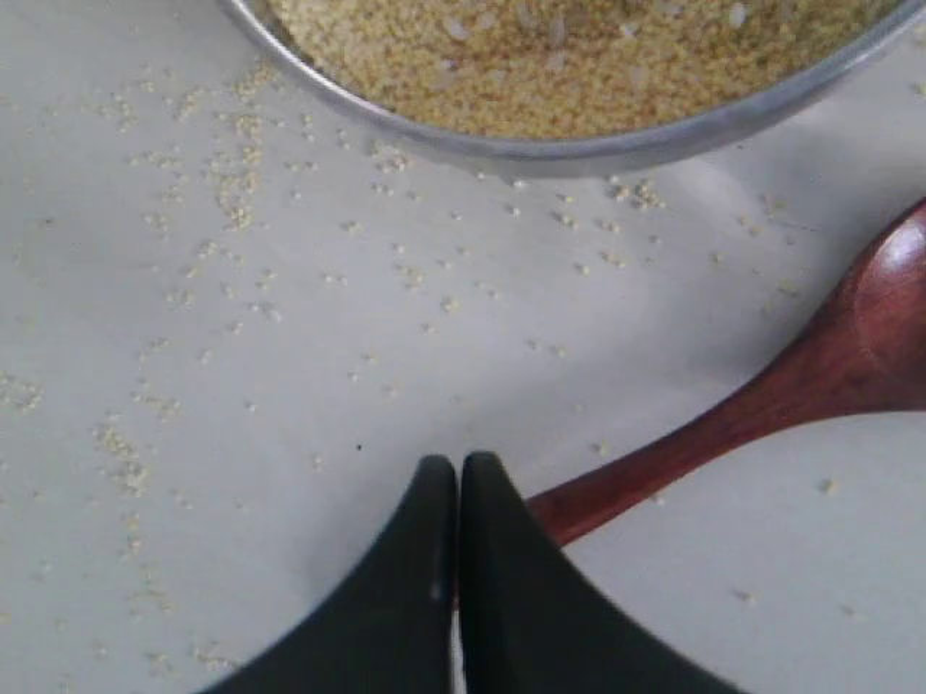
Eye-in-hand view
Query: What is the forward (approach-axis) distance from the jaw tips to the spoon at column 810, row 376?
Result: 3.1 centimeters
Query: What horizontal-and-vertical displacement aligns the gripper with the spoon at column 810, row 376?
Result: 7.3 centimeters to the right / 0.9 centimeters up
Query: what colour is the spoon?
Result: the spoon is a dark reddish brown.
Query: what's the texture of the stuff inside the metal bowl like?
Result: grainy, with lots of tiny round grains
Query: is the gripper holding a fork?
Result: no, there's no fork in view
